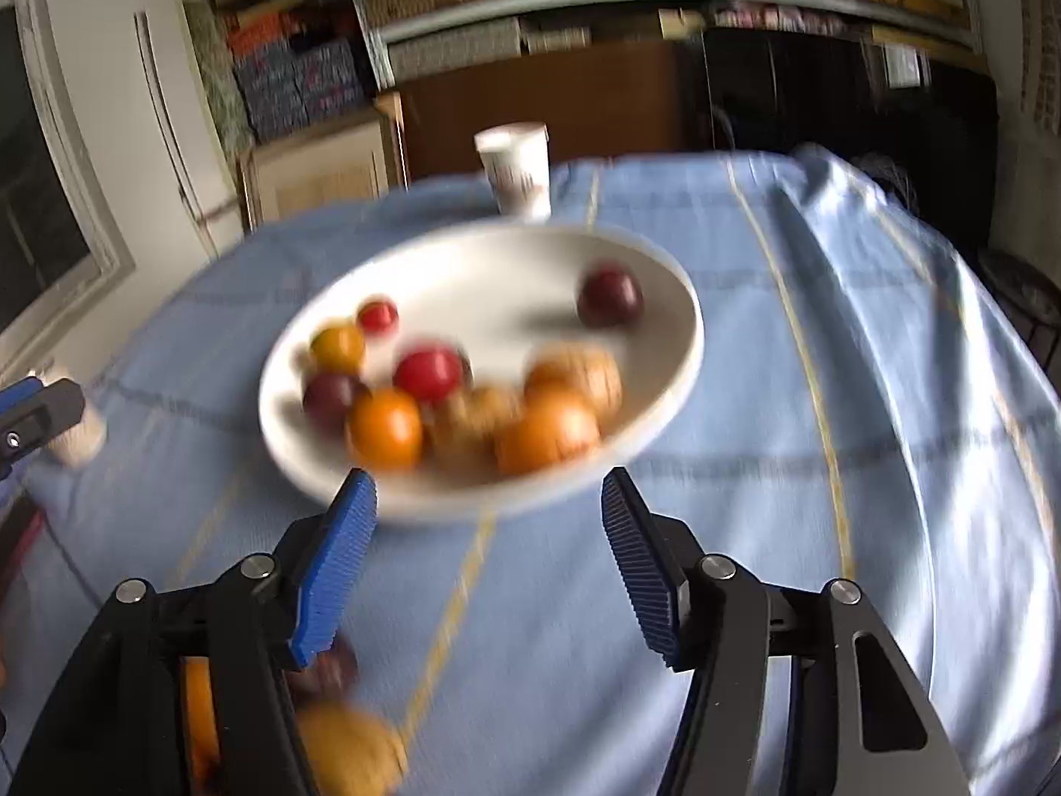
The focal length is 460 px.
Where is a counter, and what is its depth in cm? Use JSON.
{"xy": [863, 449], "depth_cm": 16.3}
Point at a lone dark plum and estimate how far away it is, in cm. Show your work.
Location: (610, 297)
Endpoints: (578, 295), (643, 295)
Size in the image = 643 - 578 = 65 px
Real size ≈ 3.7 cm
Distance = focal length × real size / size in the image = 460 × 3.7 / 65 = 26.2 cm
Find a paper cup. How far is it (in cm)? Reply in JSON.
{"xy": [515, 172], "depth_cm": 41.7}
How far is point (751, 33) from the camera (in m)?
0.754
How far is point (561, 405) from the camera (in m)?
0.172
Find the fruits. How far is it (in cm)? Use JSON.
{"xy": [481, 404], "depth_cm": 19.6}
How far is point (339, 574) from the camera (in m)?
0.084
